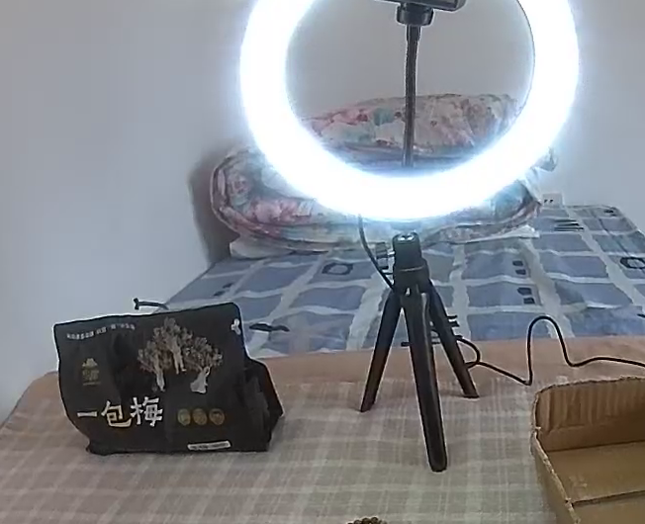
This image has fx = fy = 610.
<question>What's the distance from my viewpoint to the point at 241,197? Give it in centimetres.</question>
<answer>It's about 136.6cm away.</answer>
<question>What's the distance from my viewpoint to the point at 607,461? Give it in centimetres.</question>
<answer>It's about 44.4cm away.</answer>
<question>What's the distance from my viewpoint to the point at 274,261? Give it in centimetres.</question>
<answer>It's about 135.4cm away.</answer>
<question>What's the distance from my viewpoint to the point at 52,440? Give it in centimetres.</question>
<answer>It's about 67.6cm away.</answer>
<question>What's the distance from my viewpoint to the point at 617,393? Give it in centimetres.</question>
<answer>It's about 46.3cm away.</answer>
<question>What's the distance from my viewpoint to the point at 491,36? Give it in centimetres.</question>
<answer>It's about 161.3cm away.</answer>
